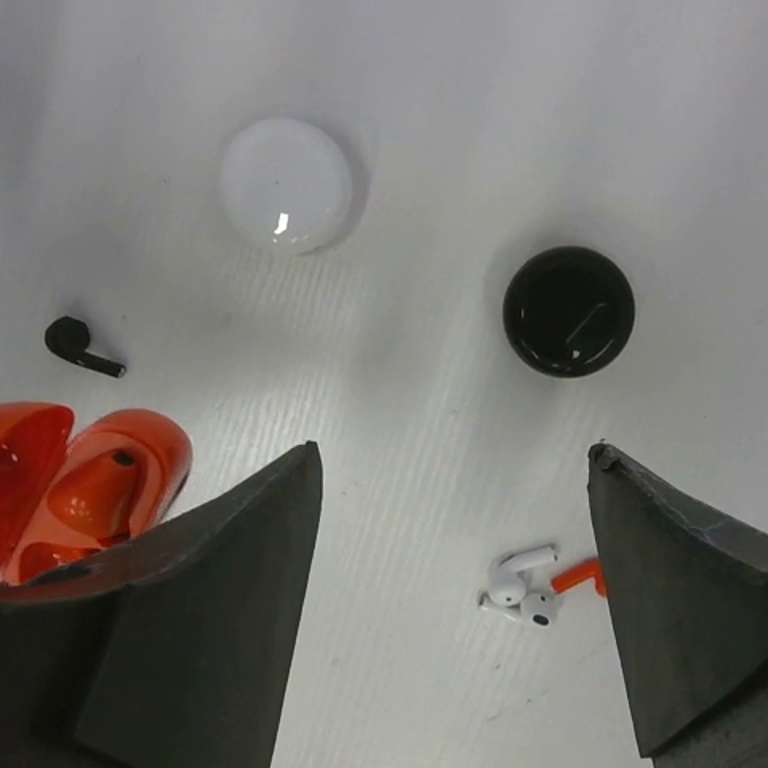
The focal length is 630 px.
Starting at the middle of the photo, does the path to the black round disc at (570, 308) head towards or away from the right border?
towards
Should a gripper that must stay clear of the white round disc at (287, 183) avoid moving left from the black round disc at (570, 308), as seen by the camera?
yes
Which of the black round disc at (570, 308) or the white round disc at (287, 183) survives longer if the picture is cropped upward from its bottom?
the white round disc
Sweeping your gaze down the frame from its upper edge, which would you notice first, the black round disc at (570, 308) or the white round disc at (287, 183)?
the white round disc
